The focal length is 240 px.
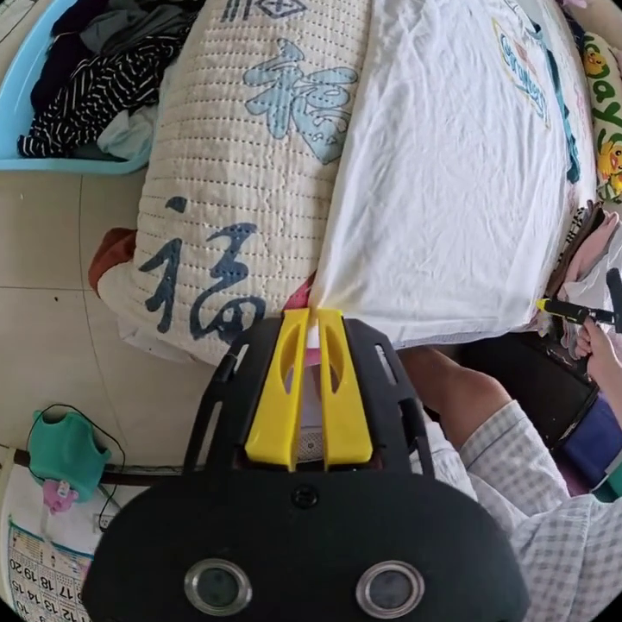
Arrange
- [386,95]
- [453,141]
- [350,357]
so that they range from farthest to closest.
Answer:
[453,141]
[386,95]
[350,357]

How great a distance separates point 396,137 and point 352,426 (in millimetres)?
190

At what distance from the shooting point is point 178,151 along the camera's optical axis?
126 mm

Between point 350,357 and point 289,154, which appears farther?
point 289,154

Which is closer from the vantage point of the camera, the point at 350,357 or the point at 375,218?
the point at 350,357

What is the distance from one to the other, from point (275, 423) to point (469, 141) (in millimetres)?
280

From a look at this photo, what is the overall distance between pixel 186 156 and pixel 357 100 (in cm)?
12.5

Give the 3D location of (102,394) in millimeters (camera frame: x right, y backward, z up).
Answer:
(-741, -636, -301)

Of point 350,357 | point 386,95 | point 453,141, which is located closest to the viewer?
point 350,357

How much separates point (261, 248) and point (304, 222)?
0.033 m

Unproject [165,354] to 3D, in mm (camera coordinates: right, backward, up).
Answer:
(-442, -650, -135)

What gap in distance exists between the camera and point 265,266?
0.518 feet

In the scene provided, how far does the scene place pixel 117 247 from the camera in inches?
9.35

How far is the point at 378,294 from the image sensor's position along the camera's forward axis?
19.4cm

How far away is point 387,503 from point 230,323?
0.497 feet

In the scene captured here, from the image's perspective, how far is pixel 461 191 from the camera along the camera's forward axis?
0.189m

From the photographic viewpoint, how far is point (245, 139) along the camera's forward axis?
0.411 feet

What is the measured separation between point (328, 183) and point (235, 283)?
0.095m

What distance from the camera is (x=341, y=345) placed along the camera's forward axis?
97mm

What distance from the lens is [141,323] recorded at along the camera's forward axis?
17.8 cm

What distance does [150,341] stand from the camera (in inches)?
24.13

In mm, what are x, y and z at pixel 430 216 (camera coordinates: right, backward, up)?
(103, -186, 82)
